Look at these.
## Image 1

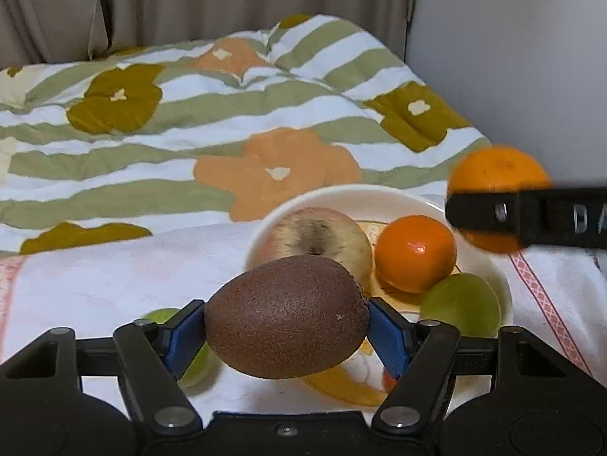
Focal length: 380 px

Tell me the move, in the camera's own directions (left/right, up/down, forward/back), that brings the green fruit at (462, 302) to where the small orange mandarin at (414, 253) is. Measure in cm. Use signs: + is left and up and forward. (+2.3, +2.9, +3.3)
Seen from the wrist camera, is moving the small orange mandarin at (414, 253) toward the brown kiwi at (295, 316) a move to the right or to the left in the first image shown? left
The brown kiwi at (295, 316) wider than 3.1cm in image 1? Yes.
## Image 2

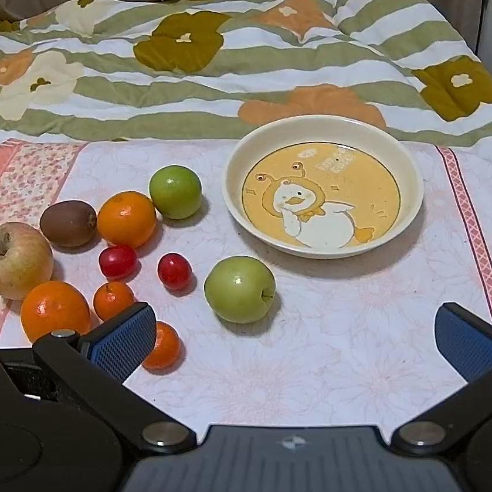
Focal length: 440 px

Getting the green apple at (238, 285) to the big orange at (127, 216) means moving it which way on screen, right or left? left
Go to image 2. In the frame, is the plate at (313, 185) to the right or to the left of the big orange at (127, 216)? right
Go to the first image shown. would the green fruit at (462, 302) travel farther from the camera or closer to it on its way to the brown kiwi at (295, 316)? closer
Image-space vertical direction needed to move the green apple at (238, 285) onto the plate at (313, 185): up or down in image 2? up
